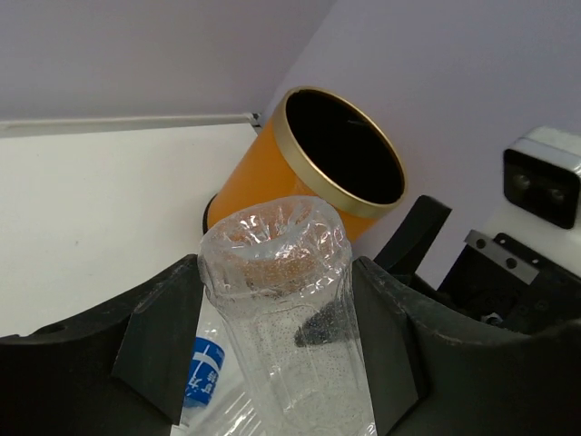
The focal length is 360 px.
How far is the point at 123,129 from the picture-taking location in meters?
0.64

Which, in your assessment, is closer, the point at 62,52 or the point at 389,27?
the point at 62,52

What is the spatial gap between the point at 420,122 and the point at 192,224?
1.465 feet

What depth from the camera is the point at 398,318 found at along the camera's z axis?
0.275 ft

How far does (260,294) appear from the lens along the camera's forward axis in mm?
142

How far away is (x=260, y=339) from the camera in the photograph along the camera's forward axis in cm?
15.6

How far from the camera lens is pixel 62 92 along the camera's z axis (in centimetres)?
54.7

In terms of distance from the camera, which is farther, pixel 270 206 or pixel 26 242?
pixel 26 242

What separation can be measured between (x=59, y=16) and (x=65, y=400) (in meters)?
0.56

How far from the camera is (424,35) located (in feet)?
1.98

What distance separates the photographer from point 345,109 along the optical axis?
578 mm

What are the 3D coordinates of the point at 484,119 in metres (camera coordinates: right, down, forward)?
(0.312, -0.169, 0.574)

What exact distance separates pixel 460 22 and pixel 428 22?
53mm

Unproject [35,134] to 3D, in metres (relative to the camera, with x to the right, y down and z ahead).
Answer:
(-0.394, -0.135, 0.538)

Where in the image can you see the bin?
(309, 154)

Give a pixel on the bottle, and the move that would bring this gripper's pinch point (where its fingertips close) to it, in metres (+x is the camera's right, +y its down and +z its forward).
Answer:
[281,300], offset (0.001, 0.015, -0.004)

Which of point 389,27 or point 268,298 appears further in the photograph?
point 389,27

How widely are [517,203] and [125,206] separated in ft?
1.70

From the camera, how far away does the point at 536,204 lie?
19.8 centimetres
